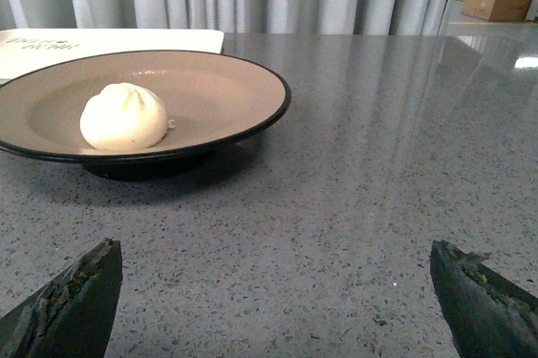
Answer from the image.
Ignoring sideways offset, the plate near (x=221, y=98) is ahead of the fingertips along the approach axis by 0.23 m.
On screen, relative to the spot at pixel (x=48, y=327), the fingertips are higher.
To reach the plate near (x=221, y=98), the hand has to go left.
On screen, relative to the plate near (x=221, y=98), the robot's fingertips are lower.
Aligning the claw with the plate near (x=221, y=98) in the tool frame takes 0.02 m to the left and 0.04 m down.
